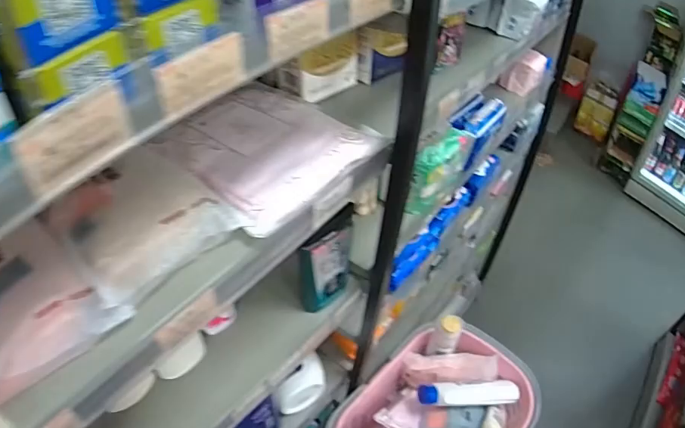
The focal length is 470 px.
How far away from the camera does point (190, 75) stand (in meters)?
0.22

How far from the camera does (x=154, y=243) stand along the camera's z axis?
13.02 inches

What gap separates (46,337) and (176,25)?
0.738ft

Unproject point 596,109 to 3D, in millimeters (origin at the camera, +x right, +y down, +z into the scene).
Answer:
(1692, -721, 2700)

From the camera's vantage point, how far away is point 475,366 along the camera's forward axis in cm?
88.0

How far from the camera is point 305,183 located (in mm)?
403

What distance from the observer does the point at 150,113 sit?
214 millimetres

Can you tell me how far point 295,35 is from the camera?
0.900ft

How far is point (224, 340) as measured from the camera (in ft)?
1.81

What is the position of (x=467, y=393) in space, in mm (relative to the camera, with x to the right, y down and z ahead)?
(243, 326, 803)

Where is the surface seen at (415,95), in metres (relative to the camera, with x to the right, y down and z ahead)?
(0.069, -0.109, 0.416)

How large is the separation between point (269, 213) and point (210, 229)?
0.05 m

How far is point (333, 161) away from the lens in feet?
1.40

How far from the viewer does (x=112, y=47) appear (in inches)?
7.35

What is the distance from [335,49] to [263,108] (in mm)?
116

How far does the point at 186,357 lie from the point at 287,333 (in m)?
0.13
